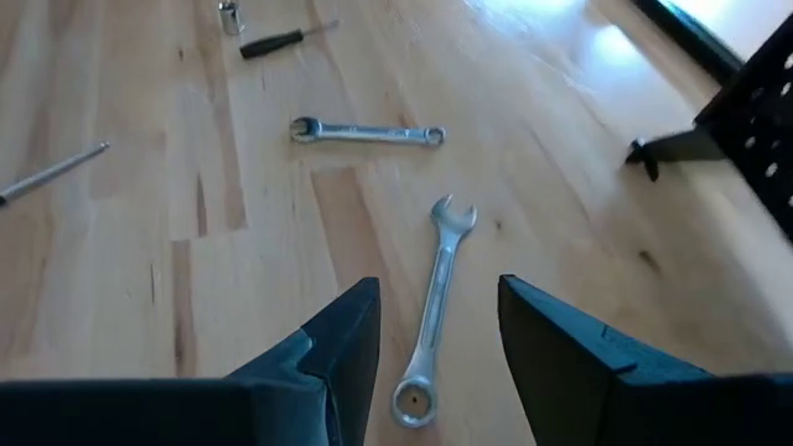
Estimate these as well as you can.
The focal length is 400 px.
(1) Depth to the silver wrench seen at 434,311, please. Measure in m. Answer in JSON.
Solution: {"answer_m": 0.224}
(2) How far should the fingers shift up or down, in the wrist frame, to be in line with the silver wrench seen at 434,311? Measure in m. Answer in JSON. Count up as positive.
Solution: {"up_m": -0.069}
